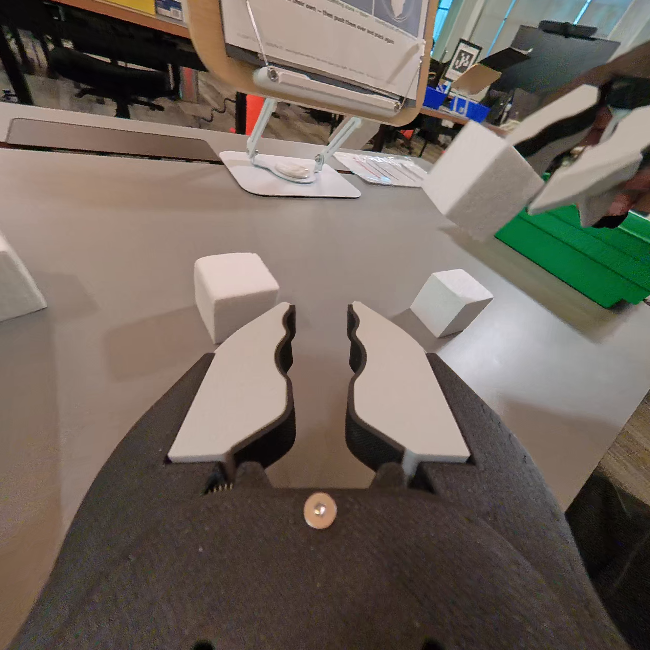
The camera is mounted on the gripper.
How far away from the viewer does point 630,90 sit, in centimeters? Around 19 cm
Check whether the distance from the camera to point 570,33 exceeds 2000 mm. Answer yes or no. Yes
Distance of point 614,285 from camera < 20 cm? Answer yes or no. No
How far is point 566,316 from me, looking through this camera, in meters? Around 0.39 m
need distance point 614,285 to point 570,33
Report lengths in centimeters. Around 665 cm
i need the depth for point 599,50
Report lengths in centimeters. Around 399 cm
